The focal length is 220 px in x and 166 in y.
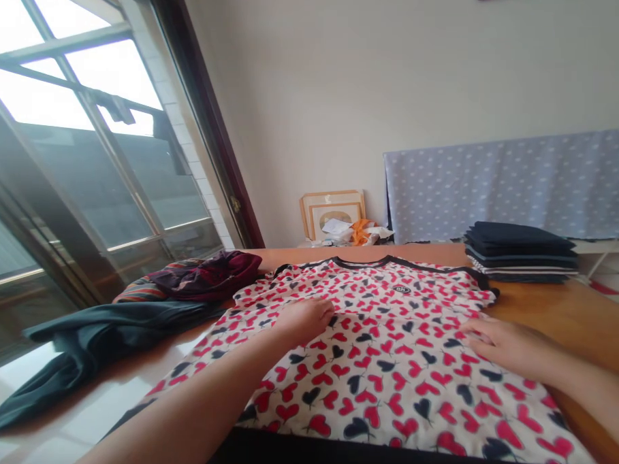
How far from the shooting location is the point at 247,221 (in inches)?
63.75

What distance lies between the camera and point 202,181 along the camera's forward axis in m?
1.553

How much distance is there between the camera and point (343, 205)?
1.560m

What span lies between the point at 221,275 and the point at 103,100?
2.248 m

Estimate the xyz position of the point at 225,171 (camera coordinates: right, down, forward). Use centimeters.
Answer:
(-50.6, -49.4, 143.6)

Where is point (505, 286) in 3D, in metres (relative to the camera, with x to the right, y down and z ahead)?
(0.475, 0.178, 0.463)

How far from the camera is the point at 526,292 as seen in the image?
433 millimetres

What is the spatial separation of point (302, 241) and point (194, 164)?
0.986 metres

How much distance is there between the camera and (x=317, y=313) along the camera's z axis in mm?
390

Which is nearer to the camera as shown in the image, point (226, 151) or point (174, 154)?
point (226, 151)

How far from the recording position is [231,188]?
1.470 metres

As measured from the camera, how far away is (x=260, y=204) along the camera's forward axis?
5.699 ft

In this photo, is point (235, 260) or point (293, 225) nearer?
point (235, 260)

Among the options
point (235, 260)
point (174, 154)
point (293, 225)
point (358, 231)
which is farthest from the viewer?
point (174, 154)

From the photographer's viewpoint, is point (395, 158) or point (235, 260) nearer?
point (235, 260)

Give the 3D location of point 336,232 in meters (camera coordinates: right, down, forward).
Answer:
(0.193, 0.007, 1.509)

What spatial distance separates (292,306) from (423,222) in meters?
1.185

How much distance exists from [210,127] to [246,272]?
117.9cm

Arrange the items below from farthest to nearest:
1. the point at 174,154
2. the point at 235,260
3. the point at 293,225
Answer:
the point at 174,154 > the point at 293,225 > the point at 235,260

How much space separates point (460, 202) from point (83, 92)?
2.800 meters

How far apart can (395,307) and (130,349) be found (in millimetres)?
541

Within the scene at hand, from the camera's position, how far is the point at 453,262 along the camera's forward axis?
61.9 cm

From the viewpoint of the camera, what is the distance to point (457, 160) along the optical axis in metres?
1.093
